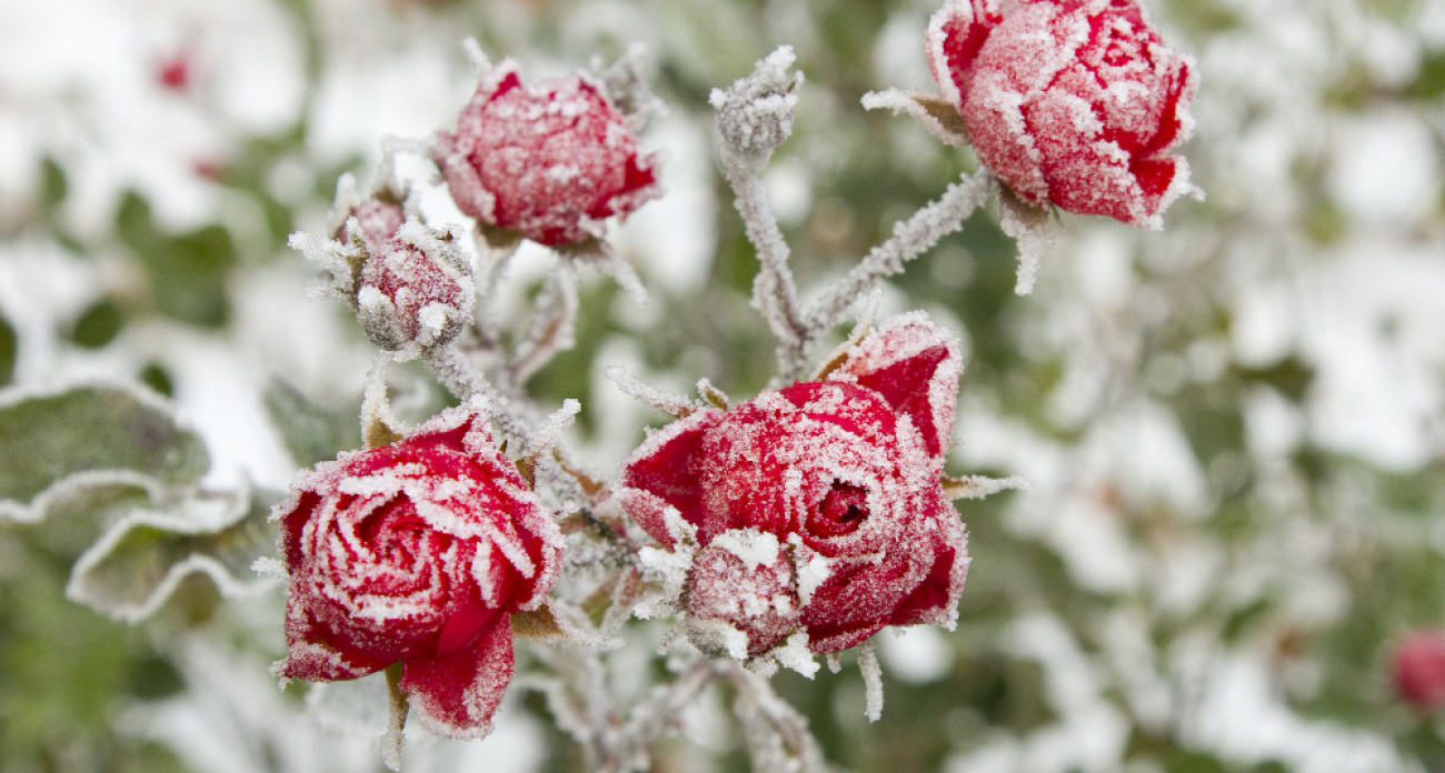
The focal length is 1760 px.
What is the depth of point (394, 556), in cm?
18.9
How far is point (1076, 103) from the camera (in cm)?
20.6
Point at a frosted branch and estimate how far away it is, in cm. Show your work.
Position in the image: (743, 164)
Opposite edges: (757, 63), (780, 368)
Apparent size = √((780 − 757)² + (368 − 63)²) = 306 px
Real size ≈ 3.6 cm
Depth = focal length × real size ÷ apparent size = 1760 × 3.6 ÷ 306 = 20.7 cm
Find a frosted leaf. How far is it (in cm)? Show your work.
Position in the image: (172, 555)
Opposite edges: (66, 589), (266, 526)
Apparent size = √((266 − 66)² + (589 − 526)²) = 210 px
Real size ≈ 3.1 cm
Depth = focal length × real size ÷ apparent size = 1760 × 3.1 ÷ 210 = 26.0 cm
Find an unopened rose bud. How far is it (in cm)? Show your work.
Position in the image: (544, 158)
Opposite edges: (439, 134), (656, 187)
Apparent size = √((656 − 439)² + (187 − 134)²) = 223 px
Real size ≈ 2.8 cm
Depth = focal length × real size ÷ apparent size = 1760 × 2.8 ÷ 223 = 22.1 cm
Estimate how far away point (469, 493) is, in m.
0.190
